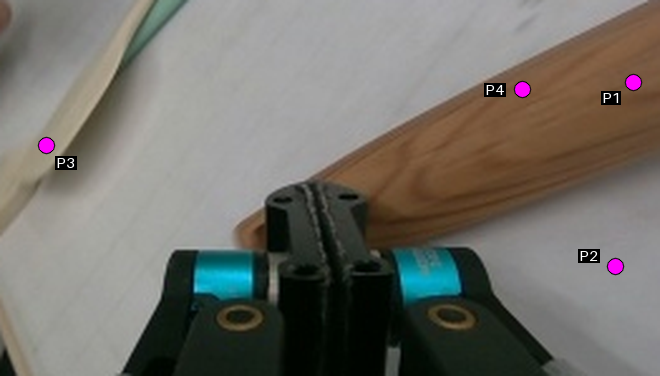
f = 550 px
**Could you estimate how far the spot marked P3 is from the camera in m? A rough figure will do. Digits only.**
0.19

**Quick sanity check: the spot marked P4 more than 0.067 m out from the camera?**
yes

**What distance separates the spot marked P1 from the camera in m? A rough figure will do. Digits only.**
0.08

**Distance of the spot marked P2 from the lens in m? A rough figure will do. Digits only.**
0.10

